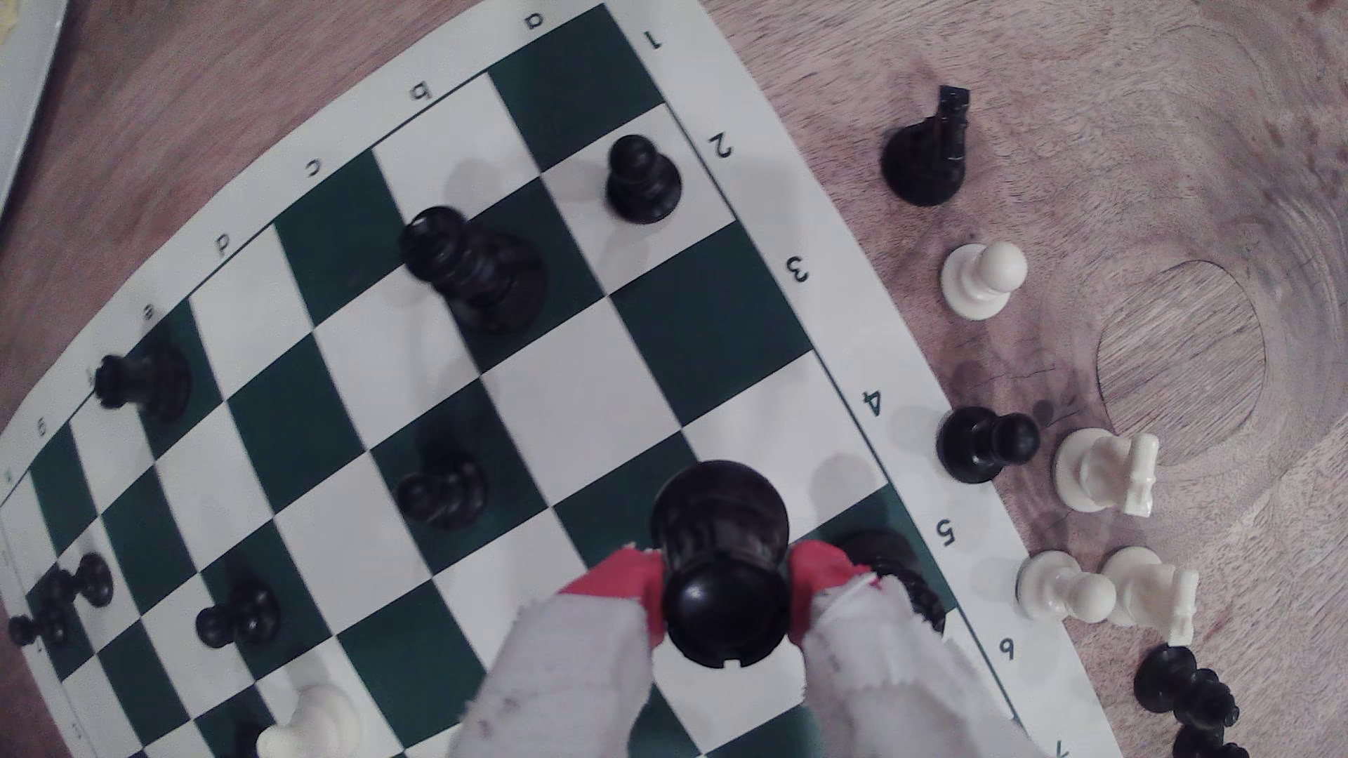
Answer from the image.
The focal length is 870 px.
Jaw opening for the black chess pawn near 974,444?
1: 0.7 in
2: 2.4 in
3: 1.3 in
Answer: 1
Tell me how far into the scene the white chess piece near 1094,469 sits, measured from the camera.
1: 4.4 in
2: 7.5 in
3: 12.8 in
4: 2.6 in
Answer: 2
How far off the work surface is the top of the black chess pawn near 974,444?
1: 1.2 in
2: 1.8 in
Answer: 1
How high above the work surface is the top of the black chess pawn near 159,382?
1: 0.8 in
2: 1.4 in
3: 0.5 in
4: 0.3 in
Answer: 2
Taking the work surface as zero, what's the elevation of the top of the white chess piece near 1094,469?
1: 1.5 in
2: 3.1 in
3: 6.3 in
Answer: 1
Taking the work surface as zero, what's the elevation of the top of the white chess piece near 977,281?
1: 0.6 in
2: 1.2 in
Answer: 2
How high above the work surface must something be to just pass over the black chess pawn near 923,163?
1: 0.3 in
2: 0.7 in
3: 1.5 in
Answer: 3
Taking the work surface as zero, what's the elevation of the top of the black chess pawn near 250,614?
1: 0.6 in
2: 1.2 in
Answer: 2
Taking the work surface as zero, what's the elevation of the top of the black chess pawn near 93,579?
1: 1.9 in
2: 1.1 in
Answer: 2
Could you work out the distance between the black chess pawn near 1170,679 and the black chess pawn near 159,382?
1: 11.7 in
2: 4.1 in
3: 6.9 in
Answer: 1
